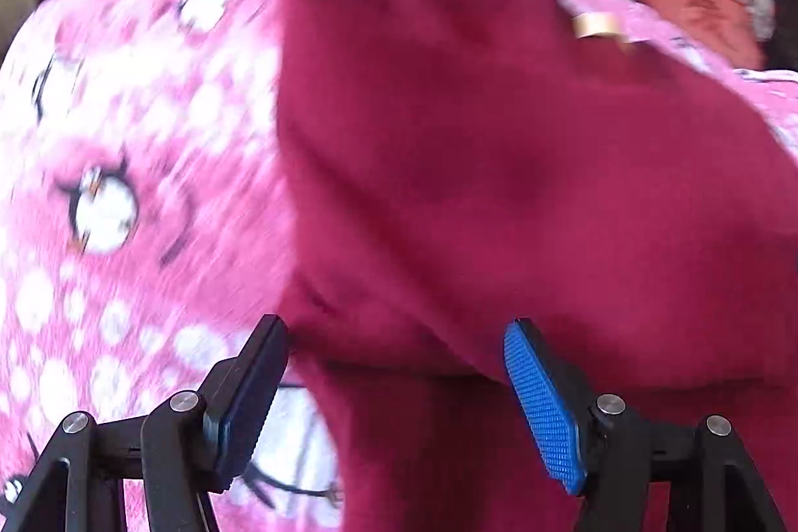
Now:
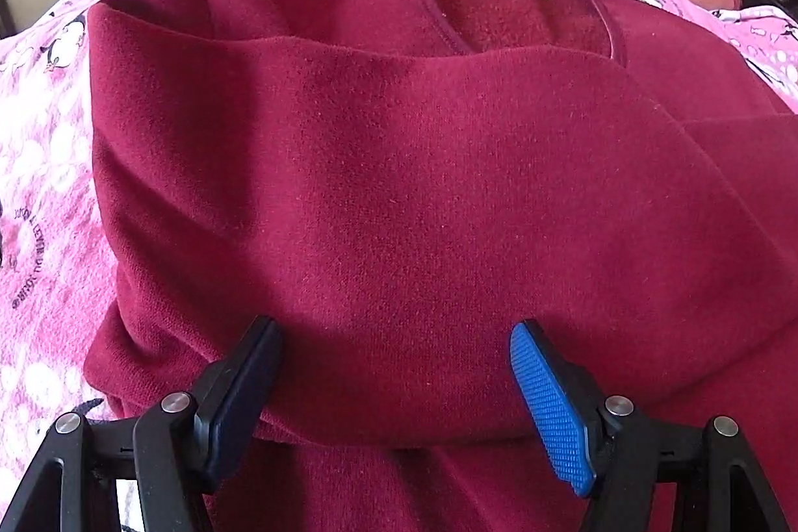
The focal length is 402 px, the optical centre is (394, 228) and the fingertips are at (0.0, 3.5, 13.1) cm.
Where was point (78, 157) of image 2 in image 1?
[227, 122]
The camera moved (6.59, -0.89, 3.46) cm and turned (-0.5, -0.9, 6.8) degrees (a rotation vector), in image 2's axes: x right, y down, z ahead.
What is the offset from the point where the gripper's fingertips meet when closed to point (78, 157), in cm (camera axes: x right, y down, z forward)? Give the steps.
In image 1: (227, 122)
Lens distortion: too large to triangulate
Depth by eye ≈ 14.2 cm
Right of the camera ≈ -14.8 cm
Down from the camera ≈ -3.3 cm
Offset = (right, down, depth) − fingertips = (-14.8, -3.3, 14.2) − (0.0, 3.5, 13.1) = (-14.8, -6.8, 1.1) cm
Is that point where the fingertips would close? no
